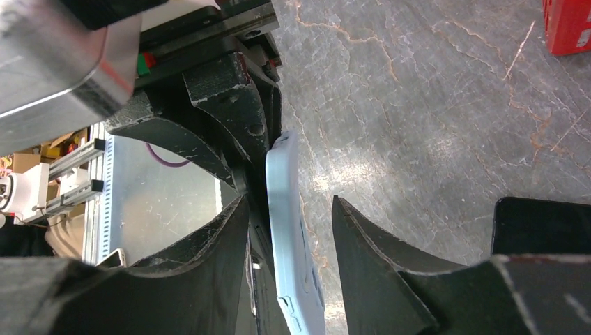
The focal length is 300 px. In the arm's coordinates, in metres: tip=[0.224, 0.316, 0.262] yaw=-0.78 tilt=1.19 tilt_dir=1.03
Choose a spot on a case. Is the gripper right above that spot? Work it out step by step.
Case: pixel (289, 237)
Spot straight below the gripper: (290, 203)
Gap right in the image ≈ -0.005 m
Gap up in the image ≈ -0.016 m
Image right, in the arm's axes = (cos(yaw), sin(yaw)) = (cos(-0.78), sin(-0.78)) = (0.711, -0.703)
Image up, in the arm's axes = (-sin(yaw), cos(yaw)) = (0.703, 0.711)
Move = gap right · image right + gap up · image up = -0.005 · (0.711, -0.703) + (-0.016) · (0.703, 0.711) = (-0.015, -0.008) m
Target = tip + move = (0.224, 0.316) + (-0.015, -0.008) = (0.209, 0.308) m
Distance to move = √((-0.015)² + (-0.008)²) = 0.017 m
Lined up (within 0.02 m)? 0.017 < 0.02, so yes
